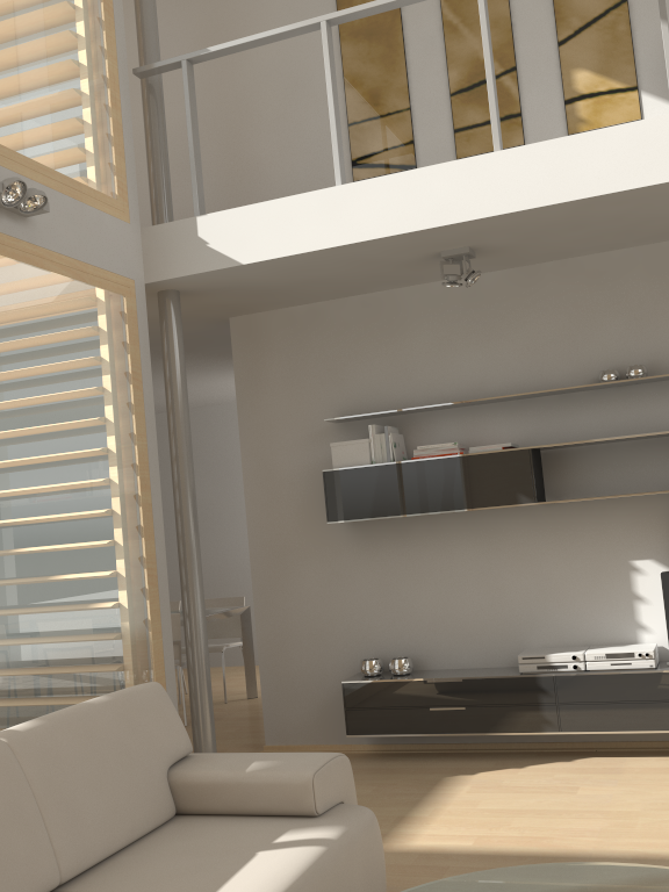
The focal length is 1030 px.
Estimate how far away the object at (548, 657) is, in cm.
554.7
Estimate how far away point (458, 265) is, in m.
5.304
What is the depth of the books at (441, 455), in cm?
579.7
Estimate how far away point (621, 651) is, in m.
5.397
